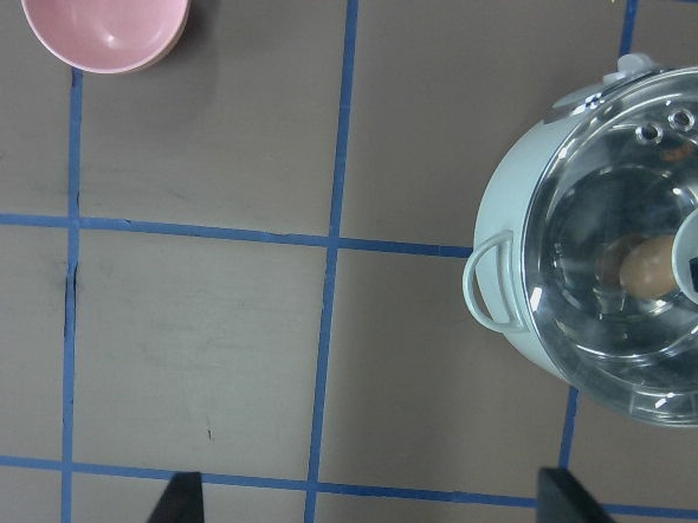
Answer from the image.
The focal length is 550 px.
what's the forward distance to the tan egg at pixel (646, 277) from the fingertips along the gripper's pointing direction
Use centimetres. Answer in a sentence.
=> The tan egg at pixel (646, 277) lies ahead of the gripper tips, along the gripper axis, by 27.7 cm.
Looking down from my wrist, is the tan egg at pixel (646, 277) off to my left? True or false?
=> False
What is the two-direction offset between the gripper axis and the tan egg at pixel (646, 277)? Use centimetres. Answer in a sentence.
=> In the end effector's frame, pointing the fingers straight at the tan egg at pixel (646, 277) calls for a shift of 24.4 cm to the right and 3.5 cm up.
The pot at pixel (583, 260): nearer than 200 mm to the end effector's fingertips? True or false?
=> False
